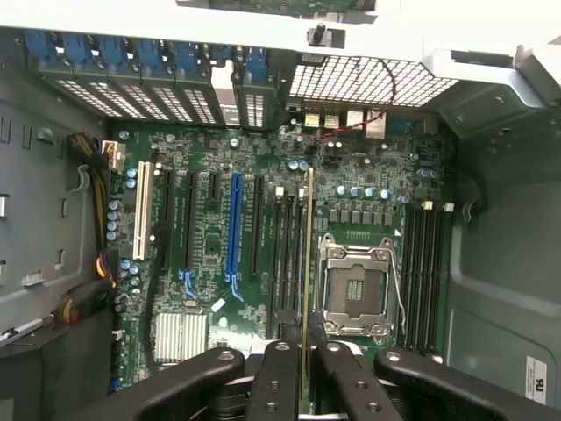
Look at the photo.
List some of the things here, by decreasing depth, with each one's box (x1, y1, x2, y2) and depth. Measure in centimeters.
1. silver CPU socket: [319, 233, 396, 344]; 32.5 cm
2. green motherboard: [108, 115, 454, 389]; 31.6 cm
3. silver heatsink: [154, 313, 208, 363]; 31.2 cm
4. black cable bundle: [140, 226, 170, 375]; 30.3 cm
5. black cable bundle: [53, 280, 112, 325]; 25.0 cm
6. black cable bundle: [67, 132, 109, 251]; 24.6 cm

